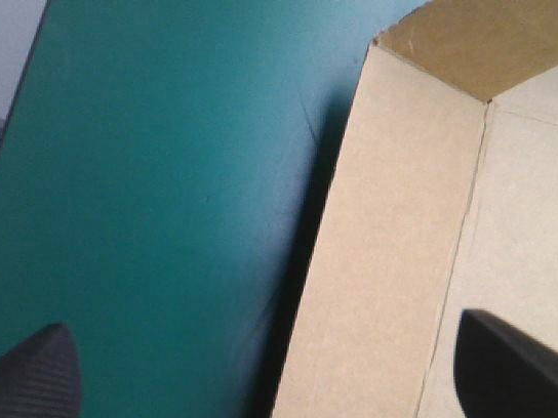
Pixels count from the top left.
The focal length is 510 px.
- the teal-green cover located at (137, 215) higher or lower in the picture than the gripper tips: higher
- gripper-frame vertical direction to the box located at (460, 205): down
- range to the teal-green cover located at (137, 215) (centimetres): 29.3
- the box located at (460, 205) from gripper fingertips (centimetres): 22.3
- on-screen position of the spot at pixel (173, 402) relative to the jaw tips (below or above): below
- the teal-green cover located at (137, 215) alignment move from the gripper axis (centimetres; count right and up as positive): (-7.1, -2.9)
